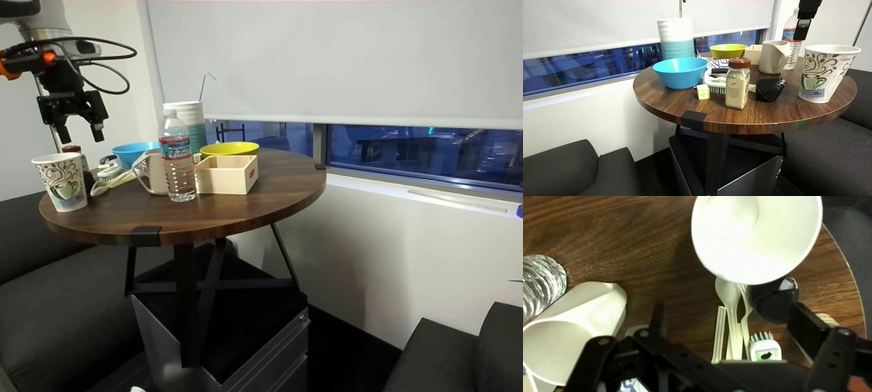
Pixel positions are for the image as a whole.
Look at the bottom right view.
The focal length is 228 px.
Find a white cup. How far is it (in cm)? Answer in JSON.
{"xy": [757, 225], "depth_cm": 25.6}
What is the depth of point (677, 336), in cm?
32.7
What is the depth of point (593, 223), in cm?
27.2
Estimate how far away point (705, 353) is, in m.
0.34
